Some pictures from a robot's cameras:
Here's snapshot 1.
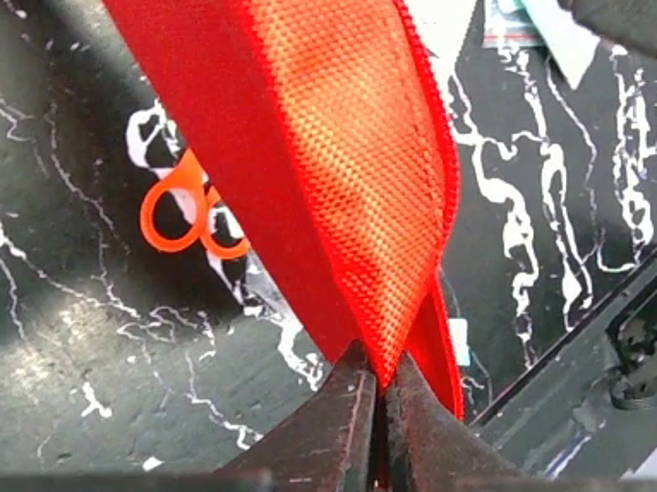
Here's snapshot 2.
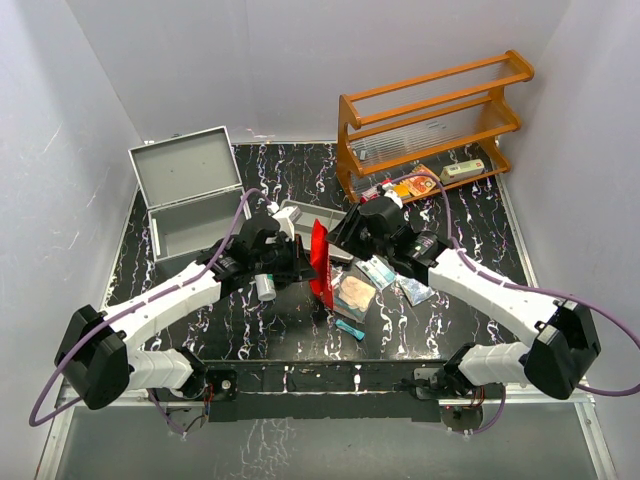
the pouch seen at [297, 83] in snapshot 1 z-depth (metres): 0.10
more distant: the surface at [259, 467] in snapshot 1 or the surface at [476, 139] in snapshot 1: surface at [476, 139] in snapshot 1
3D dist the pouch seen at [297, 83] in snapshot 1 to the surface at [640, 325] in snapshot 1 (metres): 0.39
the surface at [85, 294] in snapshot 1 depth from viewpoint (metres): 0.24
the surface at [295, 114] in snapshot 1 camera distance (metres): 0.10
